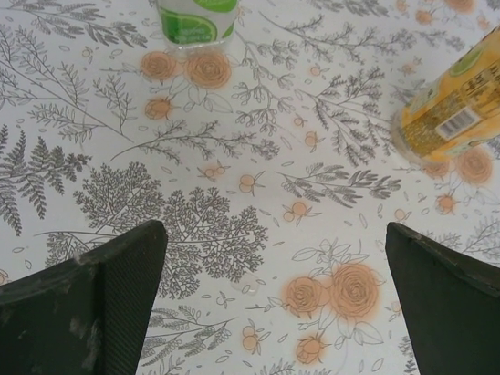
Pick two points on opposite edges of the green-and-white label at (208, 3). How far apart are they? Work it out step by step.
Physical span ≈ 5.3 cm
Edges: (158, 3), (235, 4)
Apparent span = √((235 - 158)² + (4 - 3)²) = 77 px
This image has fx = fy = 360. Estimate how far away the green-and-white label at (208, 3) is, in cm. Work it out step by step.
Depth = focal length × physical span / apparent span = 360 × 5.3 / 77 = 24.8 cm
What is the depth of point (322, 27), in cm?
34.3
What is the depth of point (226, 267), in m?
0.269
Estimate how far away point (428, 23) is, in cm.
37.2
